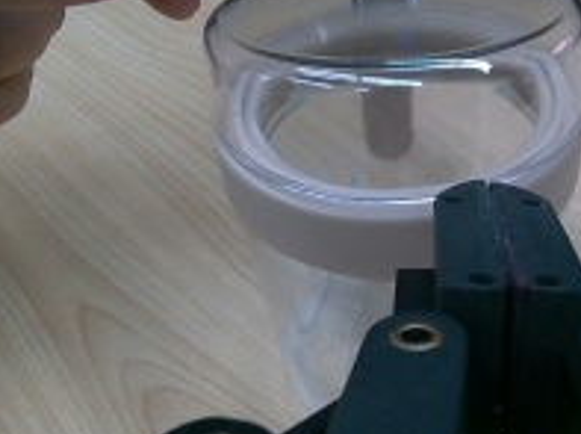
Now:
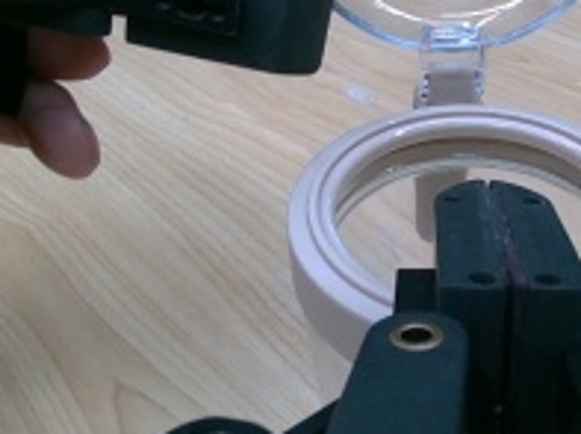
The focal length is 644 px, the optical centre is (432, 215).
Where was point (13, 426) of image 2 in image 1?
out of view
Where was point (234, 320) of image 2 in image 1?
[196, 242]
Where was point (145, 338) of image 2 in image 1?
[109, 261]
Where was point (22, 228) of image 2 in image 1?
out of view
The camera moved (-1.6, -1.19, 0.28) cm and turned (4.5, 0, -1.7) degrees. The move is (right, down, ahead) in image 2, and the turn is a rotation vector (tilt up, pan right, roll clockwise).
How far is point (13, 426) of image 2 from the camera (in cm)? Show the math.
Match in image 1: out of view, so can't triangulate
Depth ≈ 19.8 cm
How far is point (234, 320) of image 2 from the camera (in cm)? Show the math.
Match in image 1: (196, 242)
Lens distortion: small
Corrected for the turn = (196, 242) rotated by (-4.5, 0, 1.7) degrees = (193, 286)
Shift in x = 193 - 234 = -41 px
Pixels from centre = 193 - 432 = -239 px
Depth = (focal length · move right - pixels from centre · move ahead) / shift = (644 · (-1.6) - (-239) · 0.28) / (-41) = (-1030.4 - (-66.92)) / (-41) = -963.48 / (-41) = 23.5 cm
